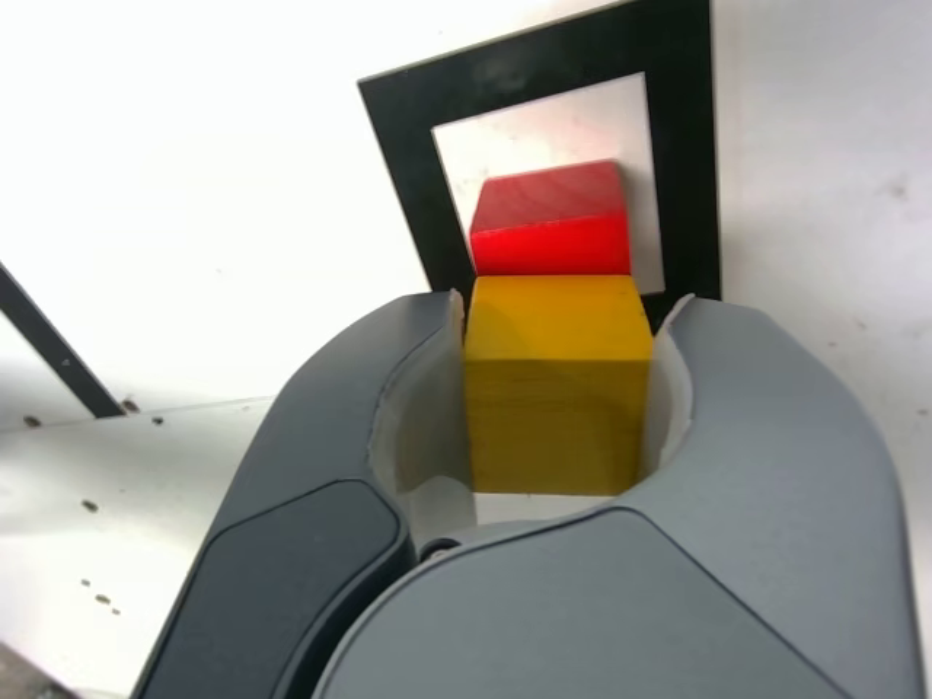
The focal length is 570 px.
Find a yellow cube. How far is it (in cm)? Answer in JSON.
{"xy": [558, 345], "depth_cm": 11.8}
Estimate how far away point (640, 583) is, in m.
0.056
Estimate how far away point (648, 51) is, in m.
0.149
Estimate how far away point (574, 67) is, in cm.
15.4
